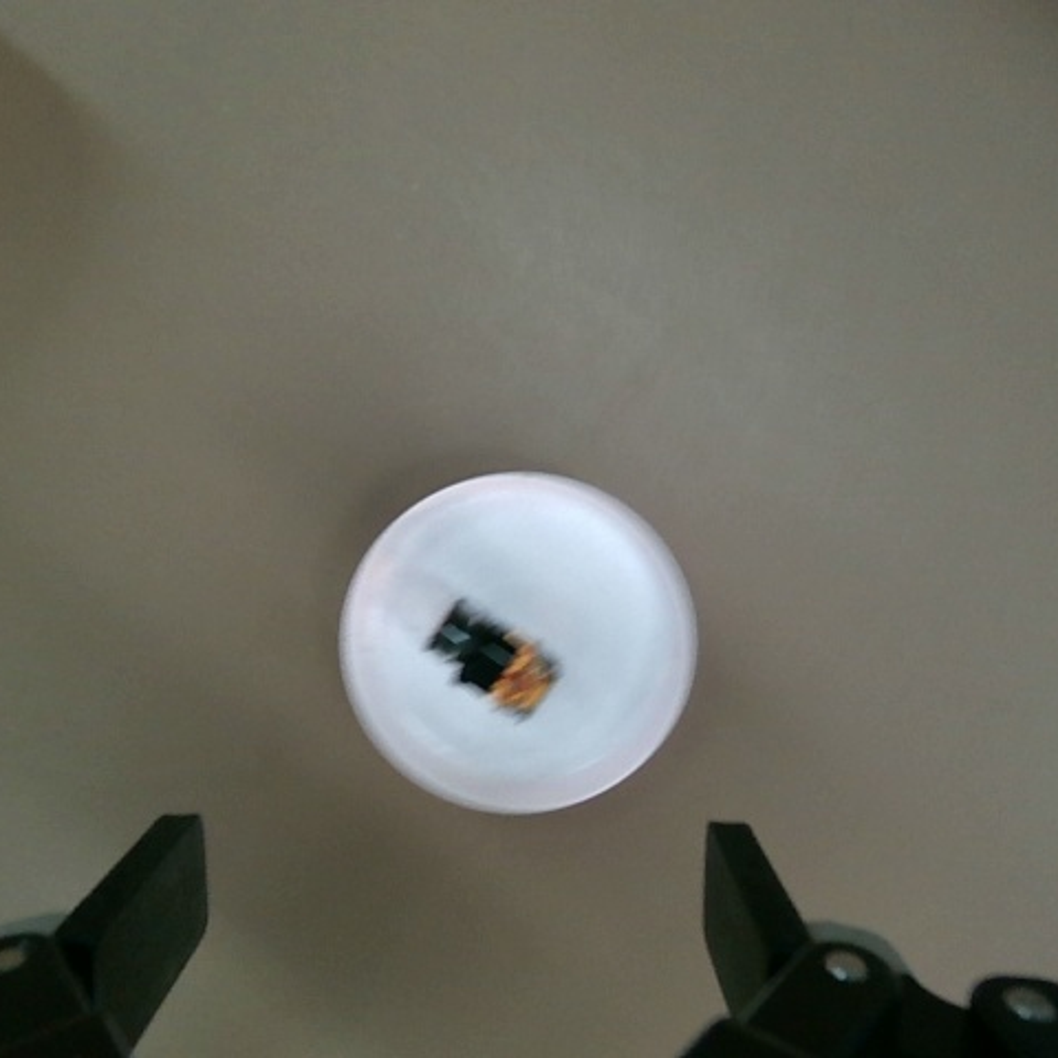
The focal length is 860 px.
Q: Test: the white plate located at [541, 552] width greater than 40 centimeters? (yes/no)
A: no
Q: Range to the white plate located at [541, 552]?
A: That's 45.5 centimeters.
